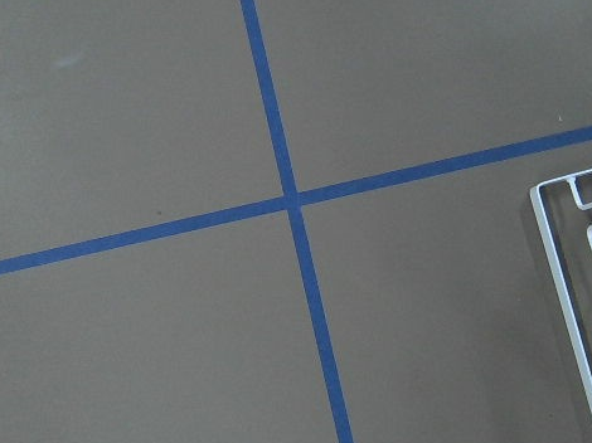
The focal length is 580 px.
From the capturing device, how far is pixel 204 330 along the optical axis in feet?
1.376

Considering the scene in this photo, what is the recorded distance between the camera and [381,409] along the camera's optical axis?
0.405 metres

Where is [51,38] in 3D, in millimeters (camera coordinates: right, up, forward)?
(-188, 141, 456)

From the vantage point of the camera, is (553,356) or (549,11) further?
(549,11)

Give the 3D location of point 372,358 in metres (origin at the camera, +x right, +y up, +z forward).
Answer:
(0.054, -0.097, 0.410)

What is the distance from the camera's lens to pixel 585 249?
0.411 metres

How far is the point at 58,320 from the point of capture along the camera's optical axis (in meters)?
0.427

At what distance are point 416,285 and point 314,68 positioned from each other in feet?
0.578

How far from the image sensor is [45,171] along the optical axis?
17.39 inches

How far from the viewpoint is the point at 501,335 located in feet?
1.335

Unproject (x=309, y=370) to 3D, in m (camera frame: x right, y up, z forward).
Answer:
(0.009, -0.106, 0.411)

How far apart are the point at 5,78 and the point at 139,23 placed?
0.111 meters

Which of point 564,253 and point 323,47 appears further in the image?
point 323,47

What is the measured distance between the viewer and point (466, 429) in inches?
15.74

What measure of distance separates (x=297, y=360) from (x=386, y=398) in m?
0.067

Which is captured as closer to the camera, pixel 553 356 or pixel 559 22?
pixel 553 356

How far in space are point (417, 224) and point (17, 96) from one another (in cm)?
31.7

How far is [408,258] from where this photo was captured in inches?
16.46

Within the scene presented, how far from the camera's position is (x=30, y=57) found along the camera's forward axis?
454 mm

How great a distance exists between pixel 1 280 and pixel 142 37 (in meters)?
0.211

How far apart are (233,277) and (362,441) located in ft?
0.483
